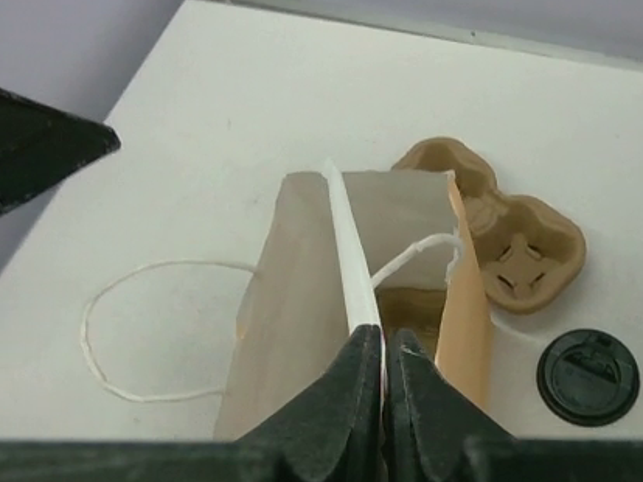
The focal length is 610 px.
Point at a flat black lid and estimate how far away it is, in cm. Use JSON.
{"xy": [587, 377], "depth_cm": 54.7}
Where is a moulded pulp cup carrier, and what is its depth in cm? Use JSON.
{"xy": [505, 223], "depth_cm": 59.8}
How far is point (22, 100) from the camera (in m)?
0.296
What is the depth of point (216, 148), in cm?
78.0
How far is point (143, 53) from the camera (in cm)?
93.5
